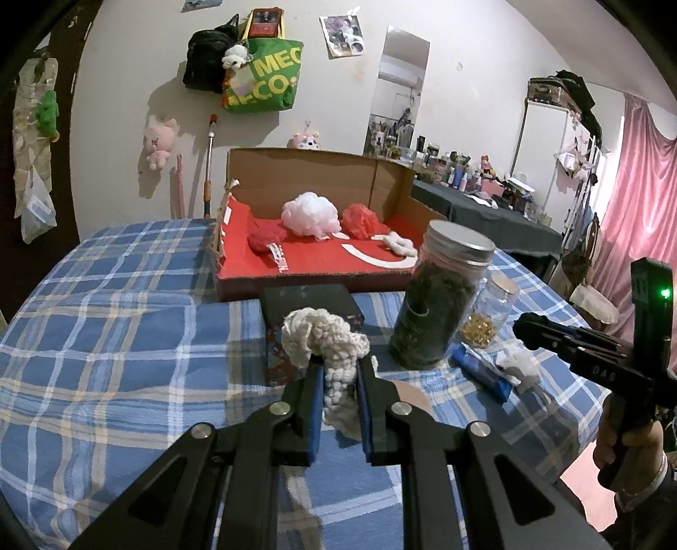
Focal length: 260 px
Would the robot find the red puff at x=360, y=222 narrow enough for its fingers, which open to 3.1 inches?
yes
Looking through the camera, how would the red puff at x=360, y=222 have to move, left/right, up/down and forward/back, to end up at the cardboard box at x=273, y=176?
6.1 inches to the left, 3.4 inches up and 0.5 inches back
